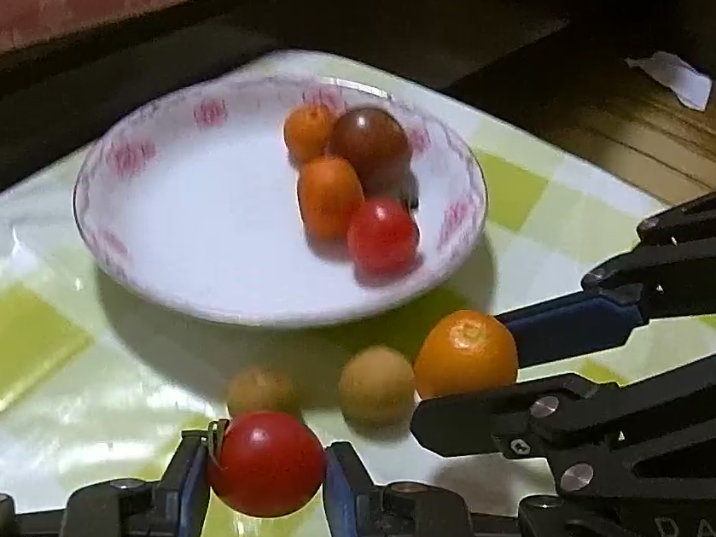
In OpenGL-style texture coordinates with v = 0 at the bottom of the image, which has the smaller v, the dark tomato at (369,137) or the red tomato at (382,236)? the red tomato
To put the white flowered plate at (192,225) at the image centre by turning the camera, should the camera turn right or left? left
